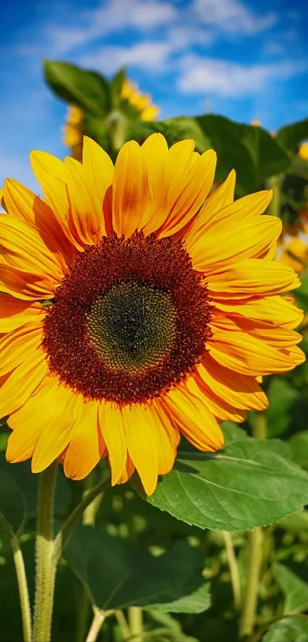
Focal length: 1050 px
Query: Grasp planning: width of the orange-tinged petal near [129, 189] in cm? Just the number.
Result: 1.8
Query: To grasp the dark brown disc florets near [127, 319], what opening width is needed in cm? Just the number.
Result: 9.8
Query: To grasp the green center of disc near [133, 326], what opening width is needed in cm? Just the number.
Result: 5.0
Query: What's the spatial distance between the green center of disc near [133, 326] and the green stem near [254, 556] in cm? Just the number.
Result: 29.2
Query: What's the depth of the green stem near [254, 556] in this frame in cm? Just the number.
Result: 80.3
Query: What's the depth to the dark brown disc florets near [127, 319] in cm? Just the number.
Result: 58.6
